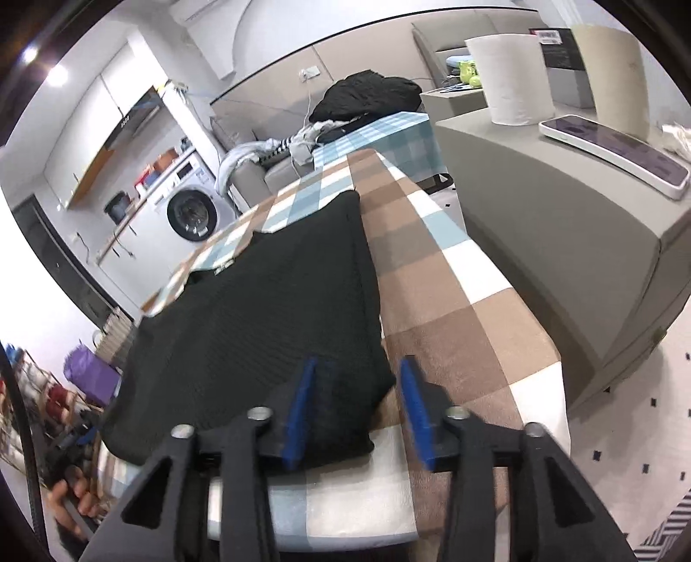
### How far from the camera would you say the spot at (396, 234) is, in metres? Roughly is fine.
approximately 0.26 m

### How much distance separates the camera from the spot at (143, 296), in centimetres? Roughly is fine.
approximately 251 cm

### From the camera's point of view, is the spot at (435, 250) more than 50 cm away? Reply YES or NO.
NO

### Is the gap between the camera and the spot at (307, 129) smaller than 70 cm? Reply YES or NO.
NO

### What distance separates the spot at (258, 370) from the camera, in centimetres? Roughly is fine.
approximately 20 cm

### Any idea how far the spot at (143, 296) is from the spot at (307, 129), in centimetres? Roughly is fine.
approximately 275 cm

